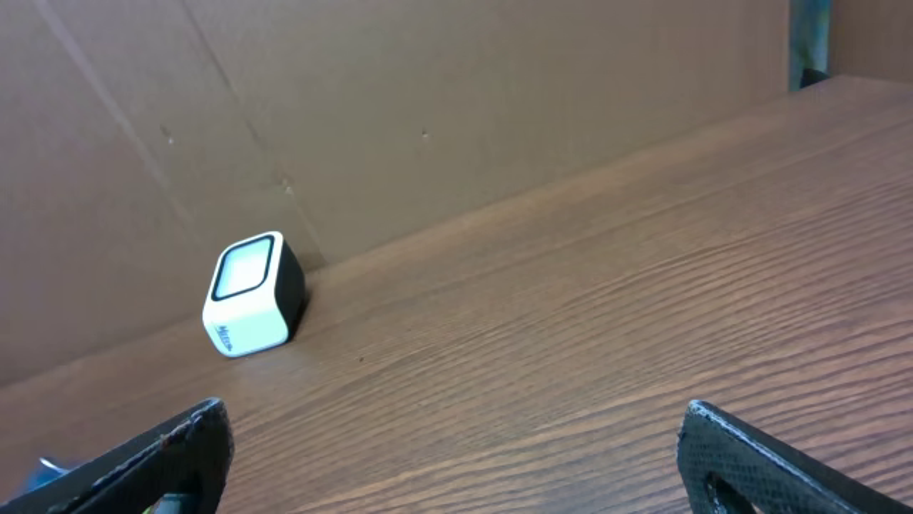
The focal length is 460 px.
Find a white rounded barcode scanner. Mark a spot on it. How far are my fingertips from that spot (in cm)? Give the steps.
Where the fingertips would meet: pixel (451, 425), depth ≈ 9.5 cm
White rounded barcode scanner: pixel (258, 297), depth ≈ 49.2 cm
Ahead = object depth − fingertip depth = 49.2 − 9.5 = 39.7 cm
Right of the fingertips ≈ -20.6 cm
Down from the fingertips ≈ 1.0 cm
Total distance = √(ahead² + right² + down²) = √(39.7² + (-20.6)² + 1.0²) = 44.7 cm
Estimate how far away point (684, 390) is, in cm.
29.2
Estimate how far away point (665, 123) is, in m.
0.615
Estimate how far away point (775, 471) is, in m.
0.066
